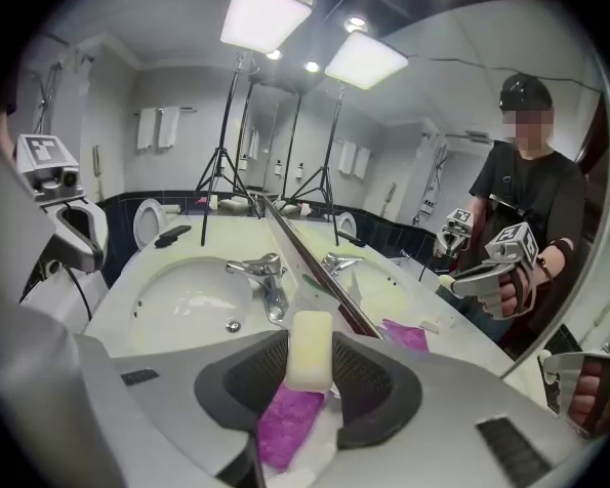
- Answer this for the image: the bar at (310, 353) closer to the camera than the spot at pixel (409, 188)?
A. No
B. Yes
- B
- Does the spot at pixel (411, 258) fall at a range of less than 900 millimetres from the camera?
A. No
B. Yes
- A
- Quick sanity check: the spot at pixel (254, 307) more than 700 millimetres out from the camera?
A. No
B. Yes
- A
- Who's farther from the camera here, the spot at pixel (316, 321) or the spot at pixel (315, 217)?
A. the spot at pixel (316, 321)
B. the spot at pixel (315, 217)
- B
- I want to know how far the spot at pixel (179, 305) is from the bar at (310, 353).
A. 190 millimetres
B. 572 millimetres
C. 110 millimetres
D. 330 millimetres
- B
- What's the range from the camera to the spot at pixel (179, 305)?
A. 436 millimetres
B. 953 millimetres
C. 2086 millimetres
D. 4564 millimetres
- A
